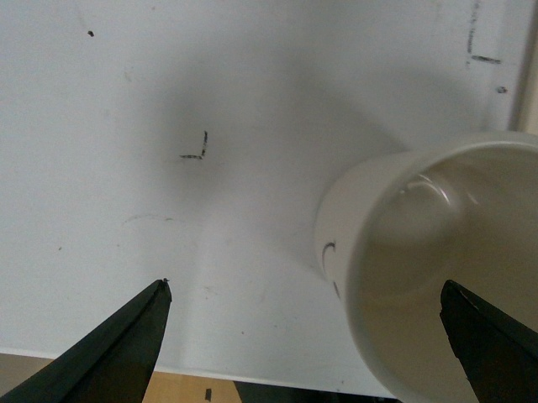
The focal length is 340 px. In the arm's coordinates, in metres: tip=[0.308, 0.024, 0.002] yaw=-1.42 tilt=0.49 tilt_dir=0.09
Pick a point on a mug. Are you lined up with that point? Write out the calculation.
Mug: at (396, 217)
Where the gripper would land: (277, 238)
Error right in the picture: about 0.066 m
Error up in the picture: about 0.013 m
Picture right, in the arm's axes = (cos(yaw), sin(yaw)) = (cos(-1.42), sin(-1.42)) = (0.150, -0.989)
Picture up, in the arm's axes = (-sin(yaw), cos(yaw)) = (0.989, 0.150)
Move = error right * picture right + error up * picture up = 0.066 * (0.150, -0.989) + 0.013 * (0.989, 0.150) = (0.023, -0.063) m
New position = tip + move = (0.308, 0.024) + (0.023, -0.063) = (0.331, -0.039) m
Length of the move = sqrt(0.023^2 + (-0.063)^2) = 0.067 m
Lined up (within 0.02 m)? 0.067 >= 0.02, so no
